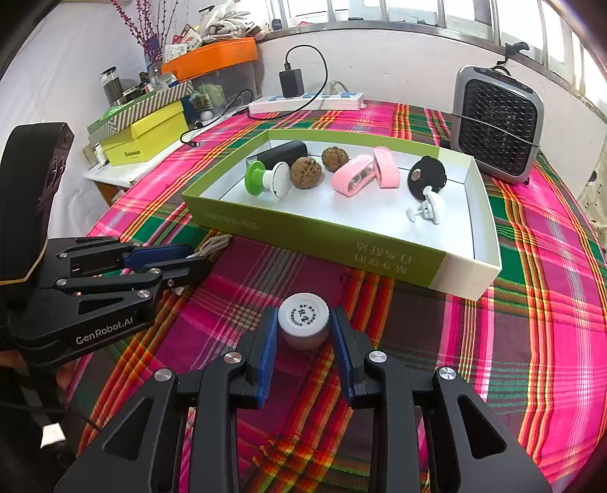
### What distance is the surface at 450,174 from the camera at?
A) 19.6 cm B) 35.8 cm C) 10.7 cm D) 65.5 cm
A

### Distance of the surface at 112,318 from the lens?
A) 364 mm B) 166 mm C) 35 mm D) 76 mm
D

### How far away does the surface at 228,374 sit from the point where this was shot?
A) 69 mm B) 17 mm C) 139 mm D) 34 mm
A

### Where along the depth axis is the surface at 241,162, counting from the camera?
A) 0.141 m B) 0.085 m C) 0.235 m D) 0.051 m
C

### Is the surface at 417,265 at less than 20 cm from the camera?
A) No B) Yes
B

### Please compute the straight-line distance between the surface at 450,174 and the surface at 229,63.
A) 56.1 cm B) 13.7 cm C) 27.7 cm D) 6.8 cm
A

